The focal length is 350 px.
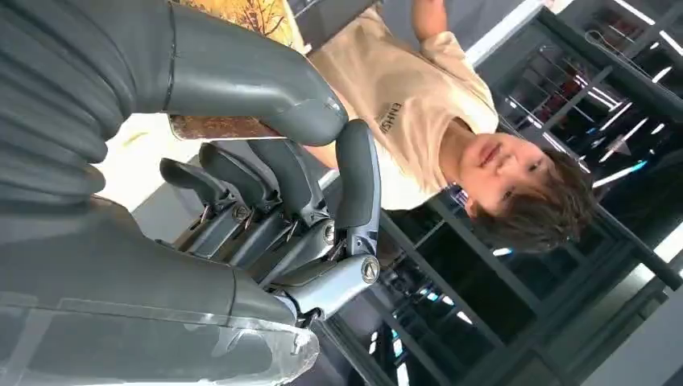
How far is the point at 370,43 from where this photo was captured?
77.5 cm

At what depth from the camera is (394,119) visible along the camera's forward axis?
0.749 m

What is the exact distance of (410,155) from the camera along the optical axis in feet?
2.456

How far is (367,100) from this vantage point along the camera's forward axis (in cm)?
76.6

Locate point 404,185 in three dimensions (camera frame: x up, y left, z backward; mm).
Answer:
(22, -135, -756)

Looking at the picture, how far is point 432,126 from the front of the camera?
29.11 inches

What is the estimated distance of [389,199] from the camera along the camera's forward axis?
2.506ft

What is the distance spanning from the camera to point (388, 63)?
76.6 cm

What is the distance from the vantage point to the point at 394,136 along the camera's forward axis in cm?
75.1

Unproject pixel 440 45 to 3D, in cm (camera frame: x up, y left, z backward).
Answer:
(32.9, -21.4, -75.9)
